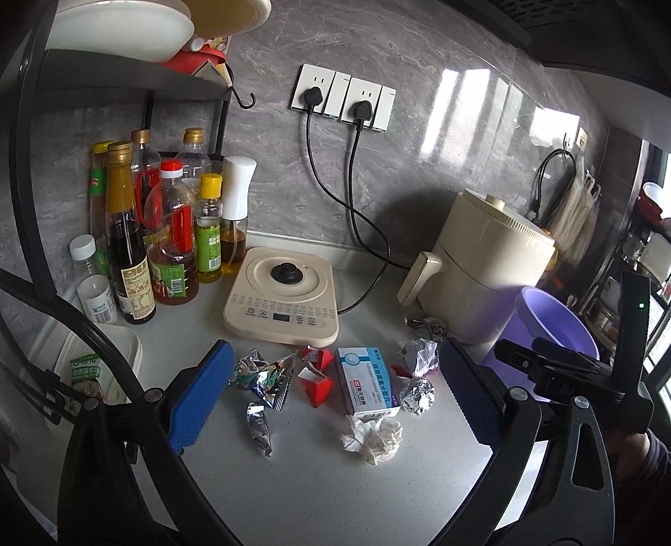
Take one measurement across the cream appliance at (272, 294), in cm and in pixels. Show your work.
Physical span ≈ 16.9 cm
Endpoints: (232, 288), (336, 305)
Span in the image = √((336 - 232)² + (305 - 288)²) = 105 px
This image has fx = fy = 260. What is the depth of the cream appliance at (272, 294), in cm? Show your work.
Distance = focal length · physical span / span in the image = 260 · 16.9 / 105 = 41.8 cm
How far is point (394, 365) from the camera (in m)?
0.375
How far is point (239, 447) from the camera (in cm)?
21.3
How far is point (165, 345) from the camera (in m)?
0.287
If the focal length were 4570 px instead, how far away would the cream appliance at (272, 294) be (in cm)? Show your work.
Distance = focal length · physical span / span in the image = 4570 · 16.9 / 105 = 735.6 cm
